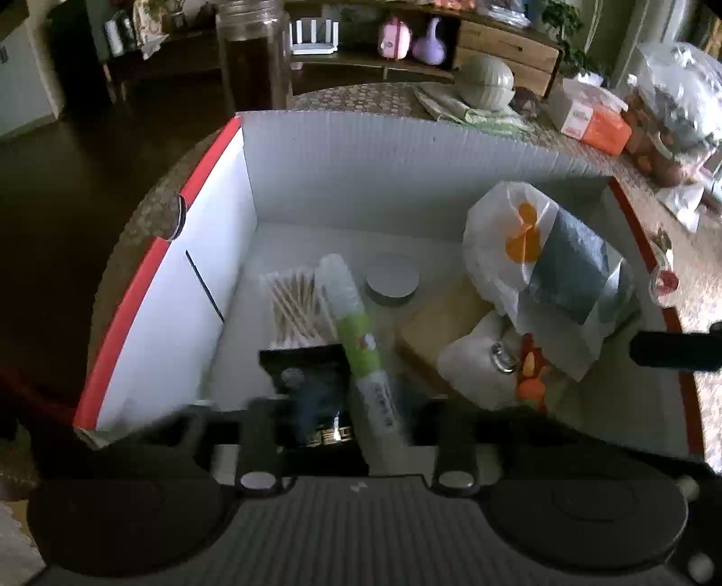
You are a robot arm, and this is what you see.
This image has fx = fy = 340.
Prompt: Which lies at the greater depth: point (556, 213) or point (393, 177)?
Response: point (393, 177)

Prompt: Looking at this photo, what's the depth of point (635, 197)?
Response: approximately 37.1 cm

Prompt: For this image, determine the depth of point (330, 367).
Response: approximately 18.6 cm

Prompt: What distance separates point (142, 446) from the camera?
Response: approximately 6.4 cm

